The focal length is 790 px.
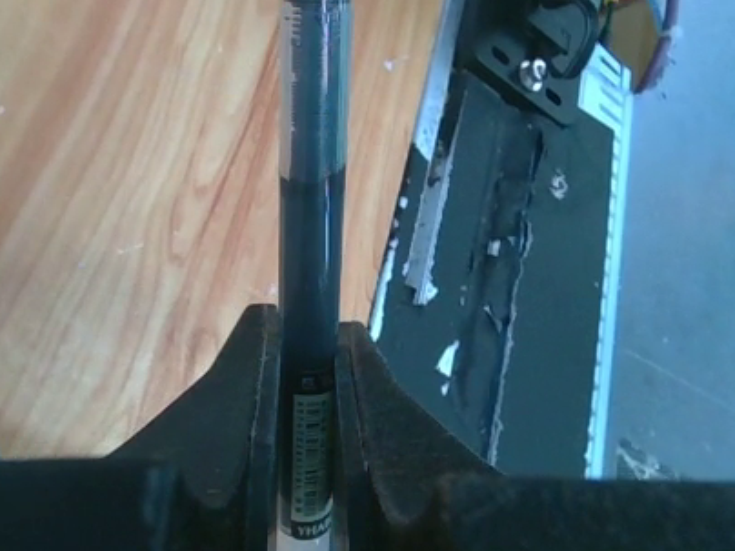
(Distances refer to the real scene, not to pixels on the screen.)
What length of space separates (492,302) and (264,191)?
0.355ft

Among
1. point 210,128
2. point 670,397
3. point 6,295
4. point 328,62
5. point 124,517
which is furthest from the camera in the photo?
point 670,397

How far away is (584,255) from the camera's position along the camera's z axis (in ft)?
1.182

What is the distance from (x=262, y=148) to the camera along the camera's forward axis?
264 millimetres

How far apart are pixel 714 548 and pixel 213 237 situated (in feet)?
0.727

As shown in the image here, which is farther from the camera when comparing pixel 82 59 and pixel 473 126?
pixel 473 126

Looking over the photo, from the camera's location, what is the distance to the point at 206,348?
0.237 meters

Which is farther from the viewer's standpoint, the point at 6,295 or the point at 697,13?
the point at 697,13

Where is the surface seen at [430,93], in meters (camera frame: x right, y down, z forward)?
(0.025, -0.075, 0.323)

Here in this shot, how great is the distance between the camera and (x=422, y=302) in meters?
0.296

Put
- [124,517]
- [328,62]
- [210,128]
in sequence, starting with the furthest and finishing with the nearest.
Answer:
1. [210,128]
2. [328,62]
3. [124,517]

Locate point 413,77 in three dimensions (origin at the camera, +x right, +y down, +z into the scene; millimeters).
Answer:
(18, -81, 319)

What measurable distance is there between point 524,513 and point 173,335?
0.207 meters

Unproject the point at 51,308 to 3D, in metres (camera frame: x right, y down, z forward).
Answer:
(-0.086, 0.009, 0.209)

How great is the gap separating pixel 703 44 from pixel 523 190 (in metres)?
0.221

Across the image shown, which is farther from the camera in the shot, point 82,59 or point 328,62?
point 82,59

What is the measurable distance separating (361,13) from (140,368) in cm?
16.7

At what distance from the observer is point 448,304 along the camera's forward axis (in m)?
0.304

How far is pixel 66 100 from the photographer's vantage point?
8.76 inches

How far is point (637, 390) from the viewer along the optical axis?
14.32 inches

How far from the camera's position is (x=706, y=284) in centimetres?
42.2

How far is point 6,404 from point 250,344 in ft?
0.362

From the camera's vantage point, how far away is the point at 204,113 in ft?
0.827
